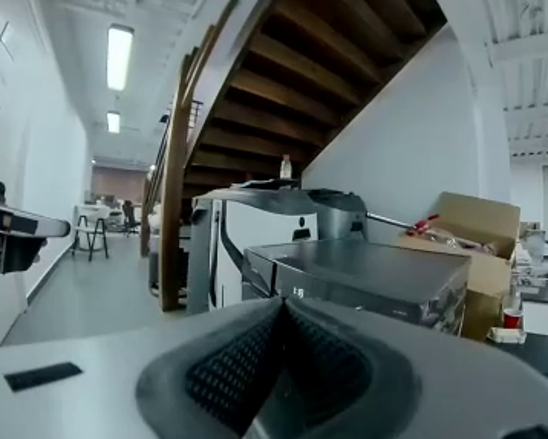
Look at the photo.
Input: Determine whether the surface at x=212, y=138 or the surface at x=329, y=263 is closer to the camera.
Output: The surface at x=329, y=263 is in front.
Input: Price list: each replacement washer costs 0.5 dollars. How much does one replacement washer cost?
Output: 0.5 dollars
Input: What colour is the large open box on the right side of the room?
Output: Brown
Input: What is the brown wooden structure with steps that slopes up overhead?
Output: A staircase
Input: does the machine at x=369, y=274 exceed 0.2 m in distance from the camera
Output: yes
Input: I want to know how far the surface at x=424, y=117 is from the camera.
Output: Roughly 1.44 m from the viewpoint.
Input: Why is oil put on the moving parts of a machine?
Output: Oil reduces friction, so the parts move smoothly and wear out more slowly.
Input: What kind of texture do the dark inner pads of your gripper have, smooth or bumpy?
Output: Bumpy
